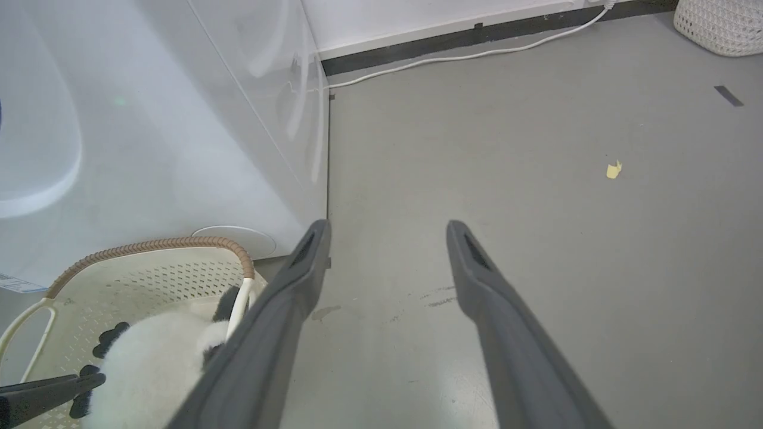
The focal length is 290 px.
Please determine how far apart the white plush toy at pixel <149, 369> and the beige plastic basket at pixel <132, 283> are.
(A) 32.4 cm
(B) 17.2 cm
B
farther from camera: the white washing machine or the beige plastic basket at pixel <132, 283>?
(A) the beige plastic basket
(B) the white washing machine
A
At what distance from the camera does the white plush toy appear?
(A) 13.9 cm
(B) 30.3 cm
B
